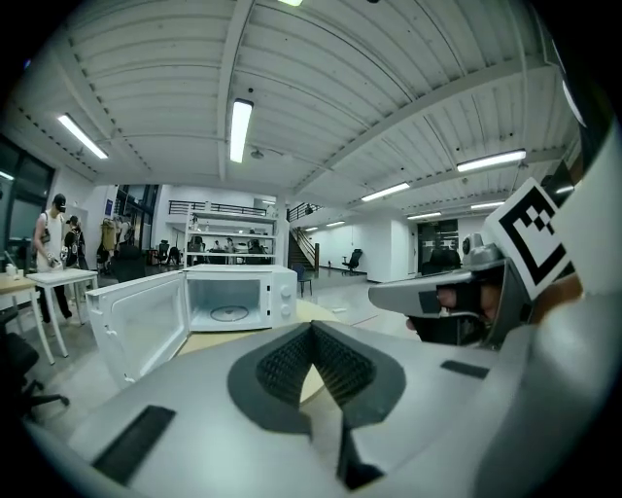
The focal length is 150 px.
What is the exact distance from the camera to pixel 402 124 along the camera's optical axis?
1.40 meters

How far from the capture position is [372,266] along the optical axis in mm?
5255

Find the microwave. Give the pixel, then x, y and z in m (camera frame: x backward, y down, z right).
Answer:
[243, 292], at (-0.752, 0.236, -0.369)

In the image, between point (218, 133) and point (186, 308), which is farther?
point (218, 133)

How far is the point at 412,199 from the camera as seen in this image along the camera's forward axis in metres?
4.14

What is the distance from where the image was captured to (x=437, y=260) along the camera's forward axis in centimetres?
130.9

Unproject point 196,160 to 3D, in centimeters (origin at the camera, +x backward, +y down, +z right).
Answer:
(-226.0, -179.7, -229.8)

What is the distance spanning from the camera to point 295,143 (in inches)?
85.30

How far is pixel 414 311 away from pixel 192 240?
11.927 ft

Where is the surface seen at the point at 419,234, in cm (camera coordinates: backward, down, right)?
(-551.3, -64.0, 472.7)

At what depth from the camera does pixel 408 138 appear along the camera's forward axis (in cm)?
174.4

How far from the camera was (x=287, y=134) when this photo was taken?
1944mm

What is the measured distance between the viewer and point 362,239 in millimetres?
5600

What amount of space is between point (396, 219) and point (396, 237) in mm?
693

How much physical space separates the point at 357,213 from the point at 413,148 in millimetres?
3690

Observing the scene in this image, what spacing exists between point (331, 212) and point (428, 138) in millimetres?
4115
